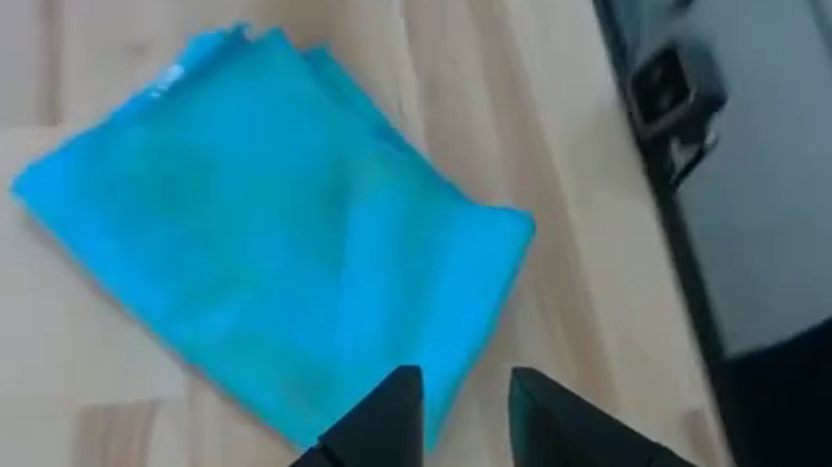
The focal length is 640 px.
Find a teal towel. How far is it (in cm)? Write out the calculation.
Position in the image: (244, 205)
Edge pixels: (129, 102), (462, 374)
Size in pixels = √((462 − 129)² + (374 − 102)²) = 430 px
True size ≈ 19.2 cm
Depth = focal length × true size / size in pixels = 640 × 19.2 / 430 = 28.6 cm
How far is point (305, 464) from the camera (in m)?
0.07
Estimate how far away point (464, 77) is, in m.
0.37
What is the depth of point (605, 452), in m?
0.07
